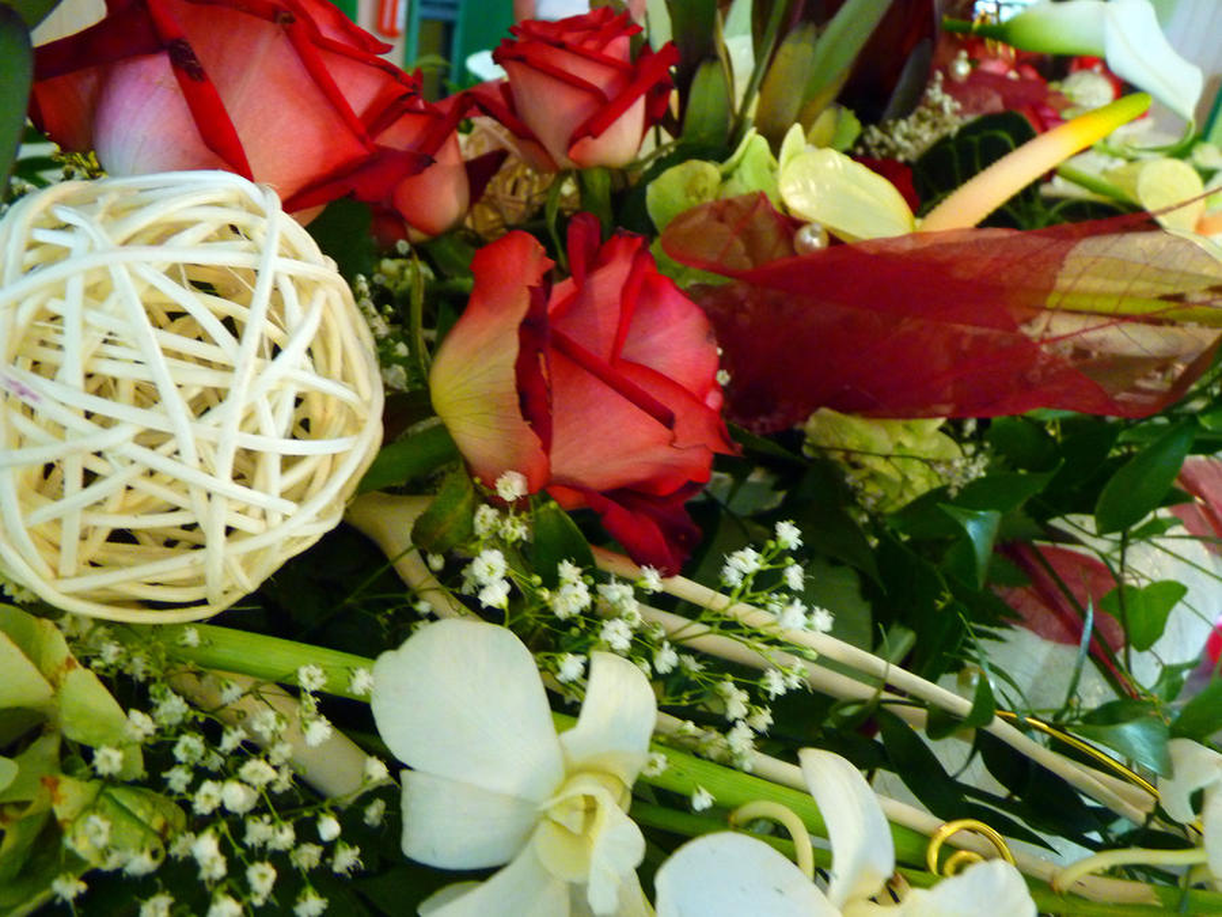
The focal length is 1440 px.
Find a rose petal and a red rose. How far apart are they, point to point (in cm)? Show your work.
Rose petal: pixel (492, 363), depth ≈ 27.0 cm
Red rose: pixel (588, 386), depth ≈ 26.8 cm
Difference across the image ≈ 1.9 cm
Depth difference = 27.0 − 26.8 = 0.2 cm
Straight-line distance = √(difference across the image² + depth difference²) = √(1.9² + 0.2²) = 1.9 cm
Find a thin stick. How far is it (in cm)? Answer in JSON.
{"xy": [887, 678], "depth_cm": 29.2}
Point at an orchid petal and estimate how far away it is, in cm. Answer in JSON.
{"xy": [469, 709], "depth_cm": 24.6}
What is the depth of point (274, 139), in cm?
28.6
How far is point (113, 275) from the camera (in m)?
0.234
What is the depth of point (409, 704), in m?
0.244
